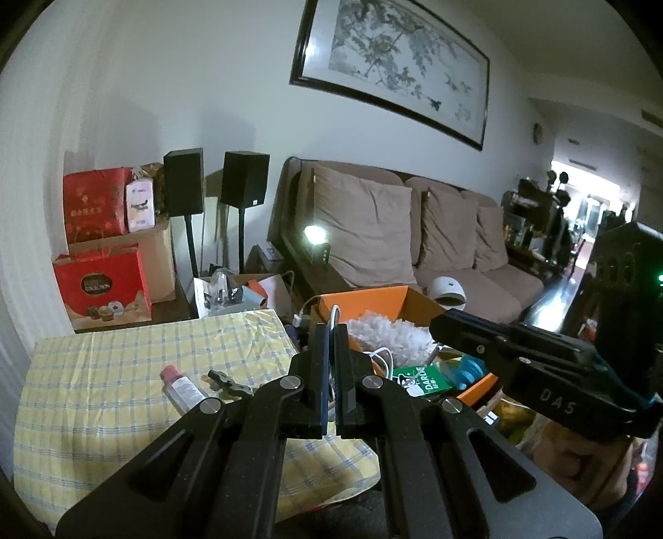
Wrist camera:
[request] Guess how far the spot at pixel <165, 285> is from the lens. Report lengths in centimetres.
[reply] approx. 75.0 cm
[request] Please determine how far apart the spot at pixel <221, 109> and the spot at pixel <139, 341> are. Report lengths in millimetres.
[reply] approx. 1007 mm
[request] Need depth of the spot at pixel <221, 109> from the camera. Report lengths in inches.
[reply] approx. 35.9 in
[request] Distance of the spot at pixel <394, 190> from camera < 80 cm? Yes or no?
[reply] no
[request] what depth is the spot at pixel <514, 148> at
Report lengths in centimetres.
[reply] approx. 201.5 cm
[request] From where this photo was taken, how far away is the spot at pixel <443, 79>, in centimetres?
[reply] approx. 131.0 cm
